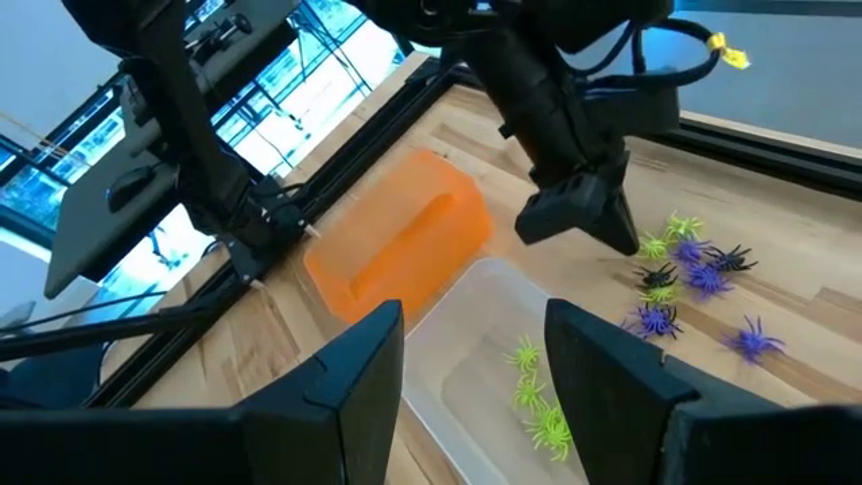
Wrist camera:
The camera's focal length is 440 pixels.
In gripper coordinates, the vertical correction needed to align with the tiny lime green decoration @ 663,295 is 0.099 m down.
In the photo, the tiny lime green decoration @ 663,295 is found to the right of the gripper.
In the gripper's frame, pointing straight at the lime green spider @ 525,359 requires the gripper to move down.
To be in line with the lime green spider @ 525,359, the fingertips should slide 0.061 m to the right.
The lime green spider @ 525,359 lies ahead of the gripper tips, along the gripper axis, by 0.208 m.
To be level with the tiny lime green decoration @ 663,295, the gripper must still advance 0.203 m.
